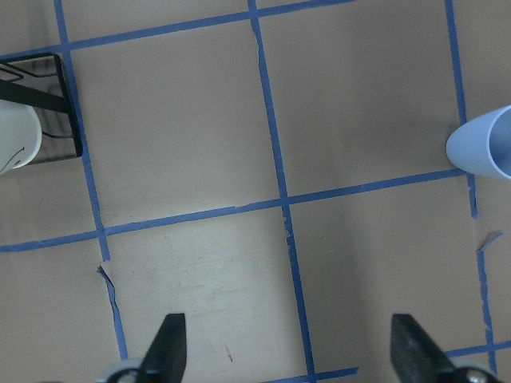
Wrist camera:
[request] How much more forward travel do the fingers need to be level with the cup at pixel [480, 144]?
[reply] Approximately 9.4 inches.
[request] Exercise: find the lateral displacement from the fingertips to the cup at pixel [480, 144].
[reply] That's 8.6 inches to the right.
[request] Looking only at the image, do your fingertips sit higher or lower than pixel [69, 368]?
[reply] In the image, the fingertips appear higher than pixel [69, 368].
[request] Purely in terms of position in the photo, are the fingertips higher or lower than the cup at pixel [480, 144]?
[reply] The fingertips are lower in the photo.
